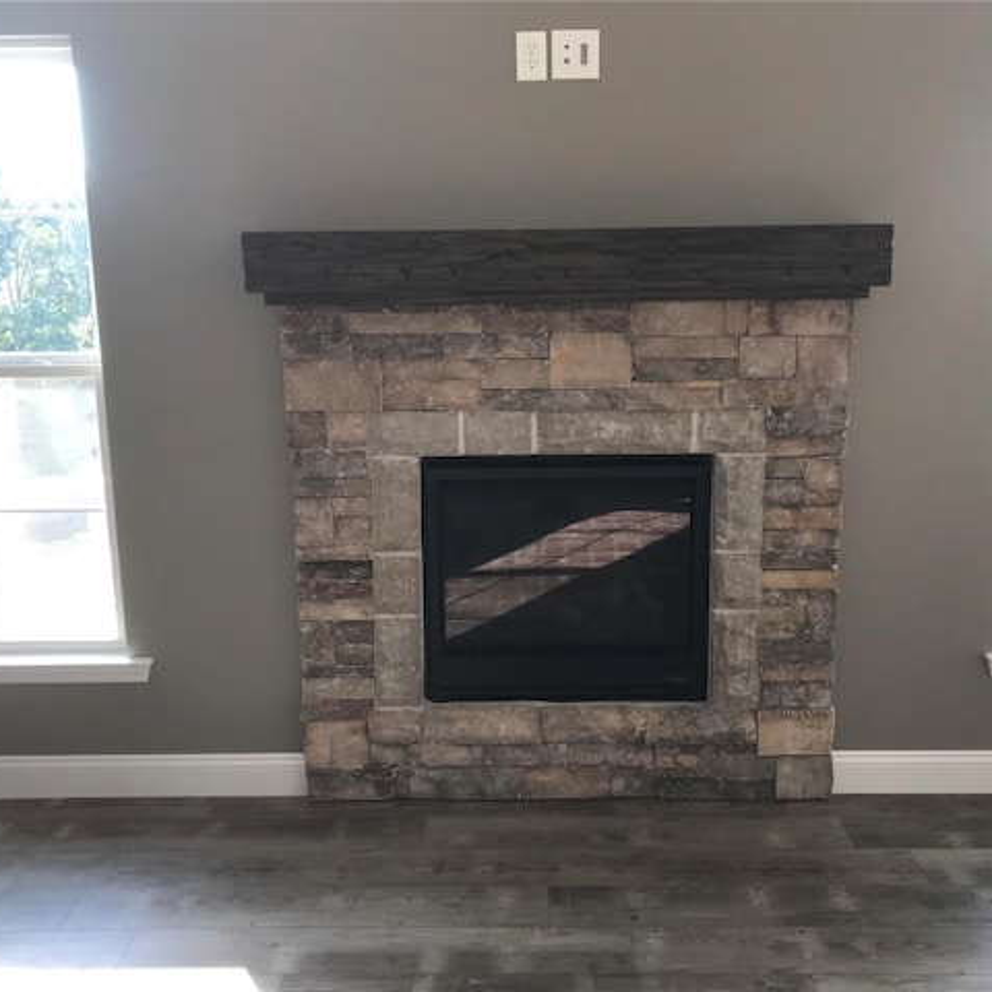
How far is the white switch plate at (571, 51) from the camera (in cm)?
242.8
